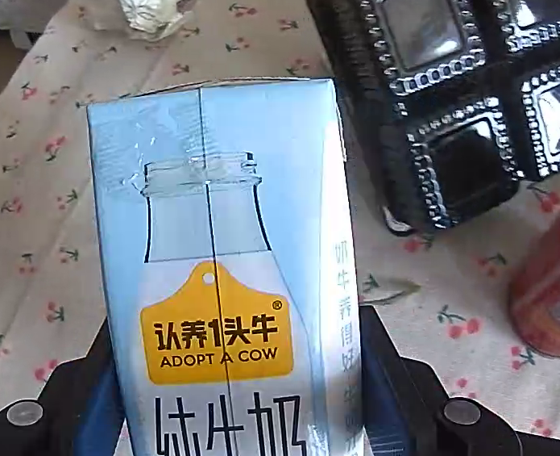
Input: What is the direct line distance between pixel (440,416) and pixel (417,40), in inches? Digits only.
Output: 5.2
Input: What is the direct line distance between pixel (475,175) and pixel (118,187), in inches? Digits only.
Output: 5.5
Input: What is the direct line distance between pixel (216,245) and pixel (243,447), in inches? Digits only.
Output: 1.6
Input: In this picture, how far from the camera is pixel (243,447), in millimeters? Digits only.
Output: 94
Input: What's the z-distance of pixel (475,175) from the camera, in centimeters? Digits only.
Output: 18.2
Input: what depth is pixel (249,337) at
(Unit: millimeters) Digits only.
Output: 93
